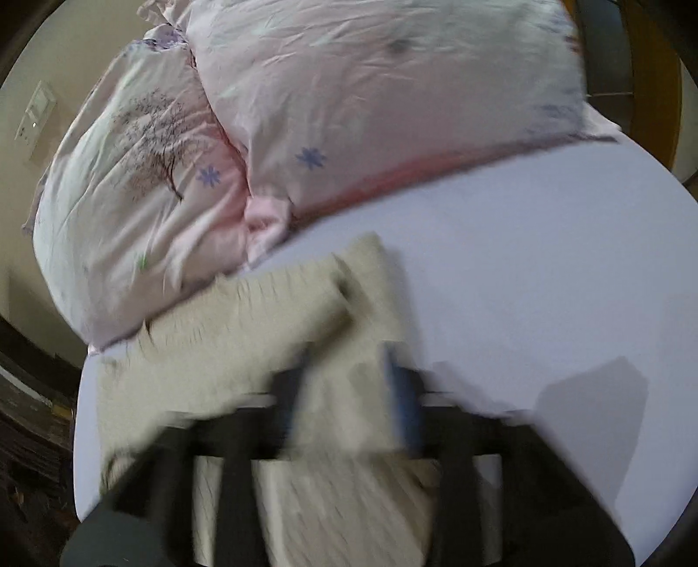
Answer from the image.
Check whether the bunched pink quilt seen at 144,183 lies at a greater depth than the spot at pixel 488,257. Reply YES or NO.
YES
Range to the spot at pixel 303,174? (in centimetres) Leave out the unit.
22.3
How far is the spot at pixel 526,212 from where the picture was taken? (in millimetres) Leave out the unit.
173
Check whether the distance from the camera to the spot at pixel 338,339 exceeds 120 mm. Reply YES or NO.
YES
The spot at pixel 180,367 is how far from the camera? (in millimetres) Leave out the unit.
231
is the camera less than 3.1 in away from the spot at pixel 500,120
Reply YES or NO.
NO
